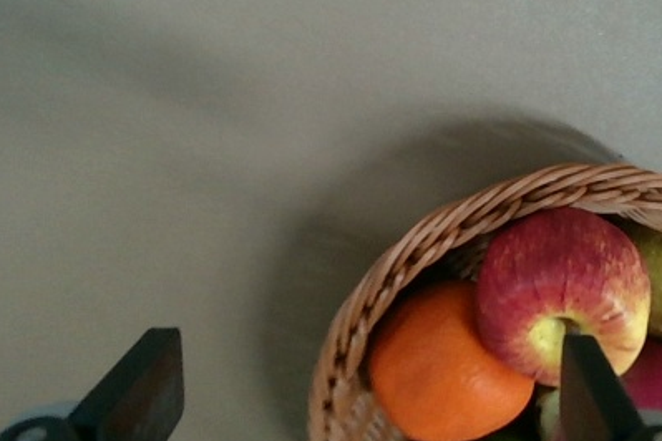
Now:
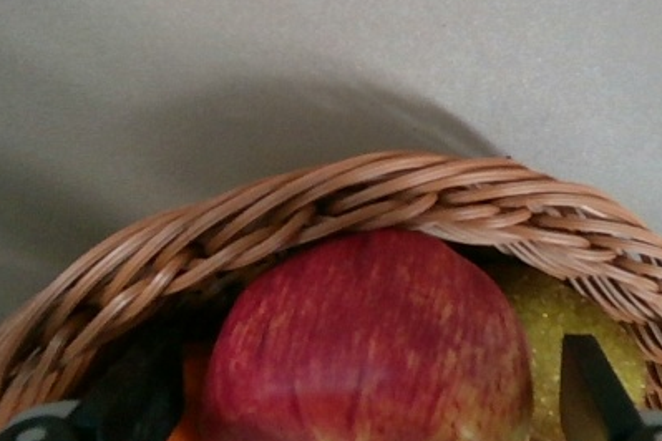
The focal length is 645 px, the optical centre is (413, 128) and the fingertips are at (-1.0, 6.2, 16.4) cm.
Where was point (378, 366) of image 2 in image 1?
[574, 271]
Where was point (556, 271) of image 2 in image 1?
[658, 226]
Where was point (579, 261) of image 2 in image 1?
out of view
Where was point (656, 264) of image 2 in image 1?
out of view
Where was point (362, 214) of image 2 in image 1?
[547, 200]
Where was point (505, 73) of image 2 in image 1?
[614, 103]
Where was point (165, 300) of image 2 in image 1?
[450, 251]
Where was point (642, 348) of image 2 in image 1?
out of view
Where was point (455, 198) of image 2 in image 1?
[596, 187]
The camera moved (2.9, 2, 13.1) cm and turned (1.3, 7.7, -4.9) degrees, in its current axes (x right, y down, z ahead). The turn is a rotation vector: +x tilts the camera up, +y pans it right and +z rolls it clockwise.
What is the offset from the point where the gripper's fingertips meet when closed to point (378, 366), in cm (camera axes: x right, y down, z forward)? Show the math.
Same point in image 1: (574, 271)
Lens distortion: small
Corrected for the turn = (574, 271) rotated by (-1.3, -7.7, 4.9) degrees = (472, 292)
Shift in x = 472 − 378 = 94 px
Pixels from centre = 472 − 413 = 59 px
Depth = (focal length × move right − pixels from centre × move ahead) / shift = (645 × 2.9 − 59 × 13.1) / 94 = (1870.5 − 772.9) / 94 = 1097.6 / 94 = 11.7 cm
Right of the camera = (x − centre x) × depth / focal length = (378 − 413) × 11.7 / 645 = -0.6 cm
Down from the camera = (y − centre y) × depth / focal length = (366 − 128) × 11.7 / 645 = 4.3 cm
Offset = (right, down, depth) − fingertips = (-0.6, 4.3, 11.7) − (-1.0, 6.2, 16.4) = (0.4, -1.9, -4.7) cm
Between the fingers? no
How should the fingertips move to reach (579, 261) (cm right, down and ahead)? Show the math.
Same point in image 1: out of view, so can't triangulate
Depth ≈ 17.5 cm
Right of the camera = (x − centre x) × depth / focal length = (579 − 413) × 17.5 / 645 = 4.5 cm
Down from the camera = (y − centre y) × depth / focal length = (261 − 128) × 17.5 / 645 = 3.6 cm
Offset = (right, down, depth) − fingertips = (4.5, 3.6, 17.5) − (-1.0, 6.2, 16.4) = (5.5, -2.6, 1.1) cm
Between the fingers? no
